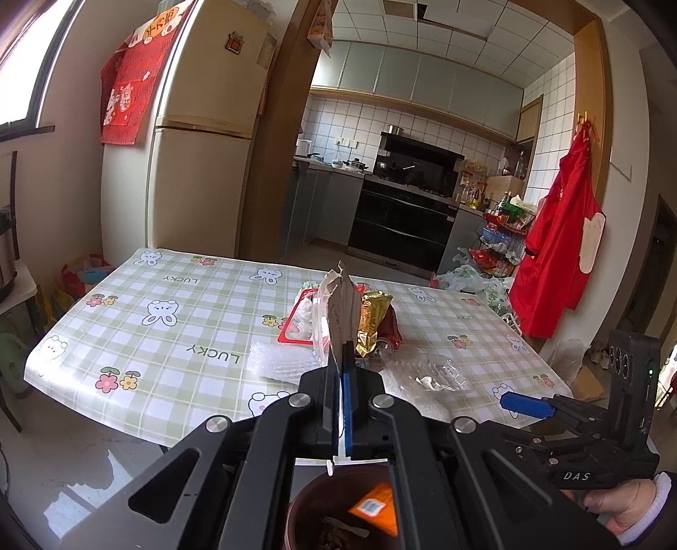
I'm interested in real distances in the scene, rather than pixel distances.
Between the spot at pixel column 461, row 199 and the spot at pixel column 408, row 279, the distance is 0.976 metres.
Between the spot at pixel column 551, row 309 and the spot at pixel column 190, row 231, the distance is 1.452 metres.
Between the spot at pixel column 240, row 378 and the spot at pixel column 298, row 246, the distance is 1.827 metres.
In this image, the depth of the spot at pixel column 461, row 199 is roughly 2.333 metres.
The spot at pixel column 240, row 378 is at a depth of 0.362 metres.
